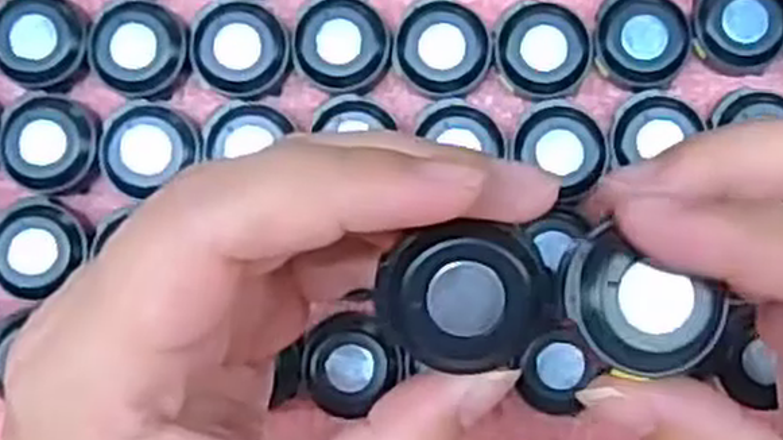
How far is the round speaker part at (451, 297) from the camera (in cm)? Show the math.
Edges: (372, 296), (552, 296)
Physical size ≈ 3.2 cm
Size in pixels = 552 − 372 = 180 px
Focal length ≈ 1030 px
Depth = focal length × physical size / size in pixels = 1030 × 3.2 / 180 = 18.3 cm
